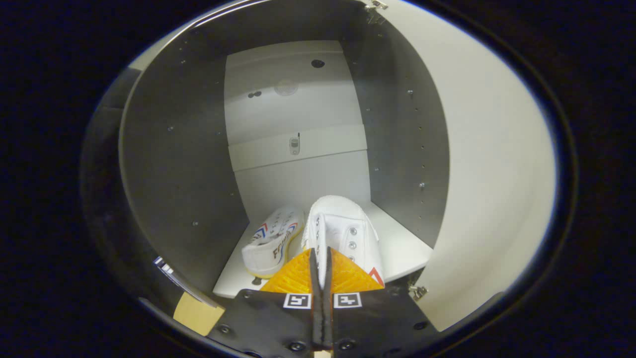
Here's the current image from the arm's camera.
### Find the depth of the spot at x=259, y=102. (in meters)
0.337 meters

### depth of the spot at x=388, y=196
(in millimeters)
339 millimeters

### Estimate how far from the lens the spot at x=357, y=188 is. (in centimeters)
43.0 centimeters

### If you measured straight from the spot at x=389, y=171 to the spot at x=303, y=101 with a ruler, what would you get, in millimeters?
281 millimeters

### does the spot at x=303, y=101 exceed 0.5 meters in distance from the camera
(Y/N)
N

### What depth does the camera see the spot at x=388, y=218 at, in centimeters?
33.5 centimeters

